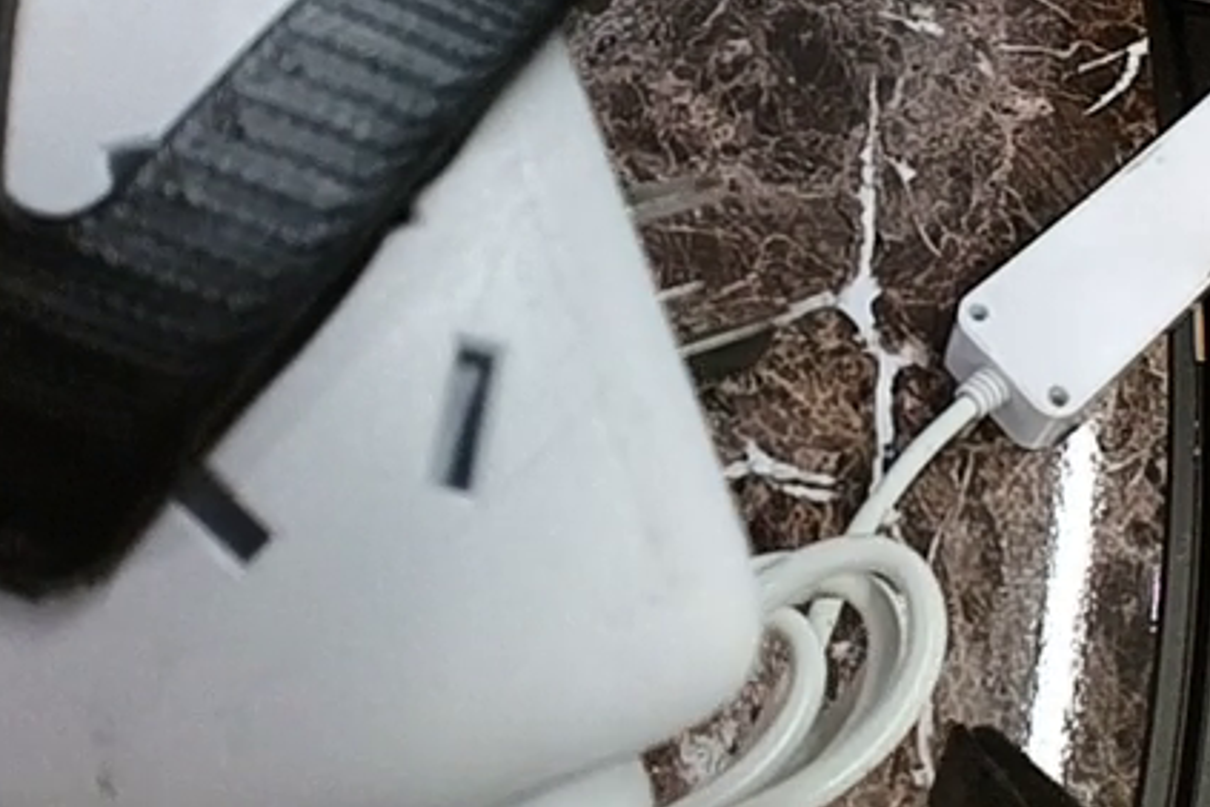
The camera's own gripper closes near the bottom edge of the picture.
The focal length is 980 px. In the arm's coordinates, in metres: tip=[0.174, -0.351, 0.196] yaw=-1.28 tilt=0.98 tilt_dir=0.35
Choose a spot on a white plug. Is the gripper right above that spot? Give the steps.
White plug: at (1079, 304)
Where the gripper would land: (636, 792)
Error right in the picture: about 0.126 m
Error up in the picture: about 0.136 m
Picture right, in the arm's axes = (cos(yaw), sin(yaw)) = (cos(-1.28), sin(-1.28)) = (0.287, -0.958)
Picture up, in the arm's axes = (-sin(yaw), cos(yaw)) = (0.958, 0.287)
Move = error right * picture right + error up * picture up = 0.126 * (0.287, -0.958) + 0.136 * (0.958, 0.287) = (0.166, -0.082) m
Goal = tip + move = (0.174, -0.351) + (0.166, -0.082) = (0.340, -0.433) m
Length of the move = sqrt(0.166^2 + (-0.082)^2) = 0.185 m
Lined up (within 0.02 m)? 0.185 >= 0.02, so no
